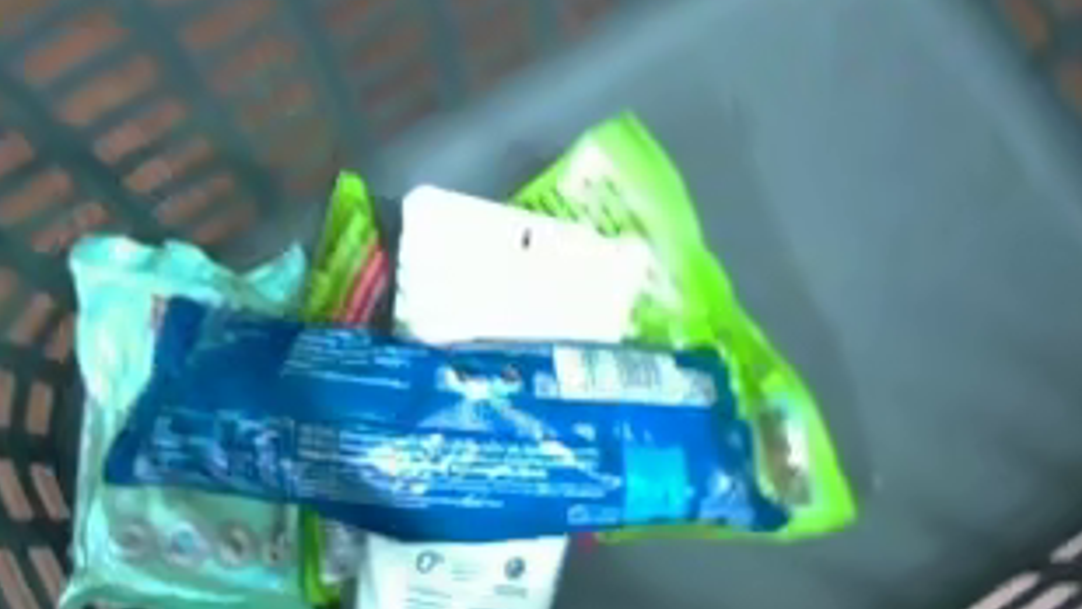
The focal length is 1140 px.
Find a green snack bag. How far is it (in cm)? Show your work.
Position in the image: (614, 187)
Edge pixels: (570, 149), (847, 524)
Size in pixels = sqrt((847 - 570)^2 + (524 - 149)^2) = 466 px
True size: about 14.2 cm
Distance = focal length * true size / size in pixels = 1140 * 14.2 / 466 = 34.7 cm
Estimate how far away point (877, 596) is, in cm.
36.9
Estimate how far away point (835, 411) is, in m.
0.385
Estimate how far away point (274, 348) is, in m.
0.327
